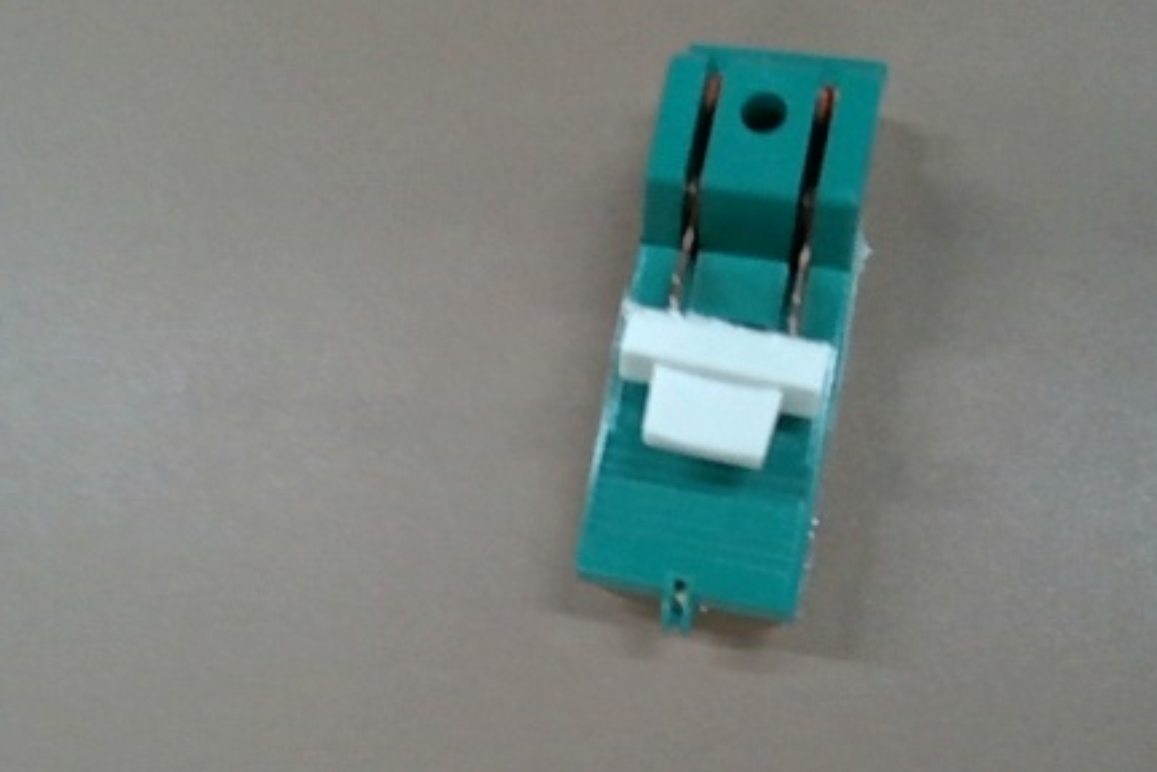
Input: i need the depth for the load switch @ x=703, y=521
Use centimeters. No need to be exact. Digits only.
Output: 20
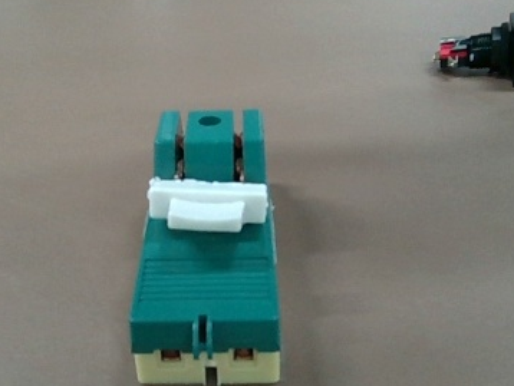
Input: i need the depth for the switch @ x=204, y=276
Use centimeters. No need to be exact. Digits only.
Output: 17
